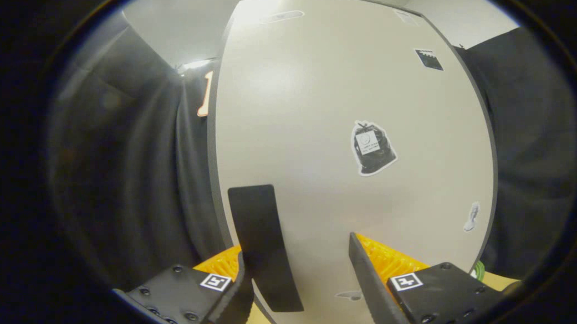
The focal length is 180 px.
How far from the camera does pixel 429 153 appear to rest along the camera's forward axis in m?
0.142

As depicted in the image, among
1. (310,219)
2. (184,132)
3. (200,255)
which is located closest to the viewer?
(310,219)

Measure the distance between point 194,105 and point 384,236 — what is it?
964mm

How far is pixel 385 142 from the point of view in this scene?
0.472 feet

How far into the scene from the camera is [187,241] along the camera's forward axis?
25.29 inches

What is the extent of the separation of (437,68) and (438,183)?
0.568 feet

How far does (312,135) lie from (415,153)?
10.3 centimetres

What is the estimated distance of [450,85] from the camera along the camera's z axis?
143 millimetres

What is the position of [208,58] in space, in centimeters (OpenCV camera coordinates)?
(-54.9, -74.8, 90.7)

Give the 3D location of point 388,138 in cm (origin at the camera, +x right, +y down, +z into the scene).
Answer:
(8.9, -2.5, 14.4)

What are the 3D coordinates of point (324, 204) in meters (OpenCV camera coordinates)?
(0.028, 0.040, 0.141)

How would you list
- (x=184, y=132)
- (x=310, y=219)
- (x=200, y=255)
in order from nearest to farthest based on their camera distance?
(x=310, y=219) < (x=200, y=255) < (x=184, y=132)

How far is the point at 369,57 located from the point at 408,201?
17.7 centimetres

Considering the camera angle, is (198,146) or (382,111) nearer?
(382,111)

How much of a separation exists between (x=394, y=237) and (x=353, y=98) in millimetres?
156

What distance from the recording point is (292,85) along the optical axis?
14.7cm

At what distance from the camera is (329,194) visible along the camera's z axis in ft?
0.464

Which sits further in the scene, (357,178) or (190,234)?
(190,234)

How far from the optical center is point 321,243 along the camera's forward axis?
138mm

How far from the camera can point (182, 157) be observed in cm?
73.0

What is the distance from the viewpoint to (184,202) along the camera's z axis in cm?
69.0

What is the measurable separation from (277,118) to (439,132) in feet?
0.557
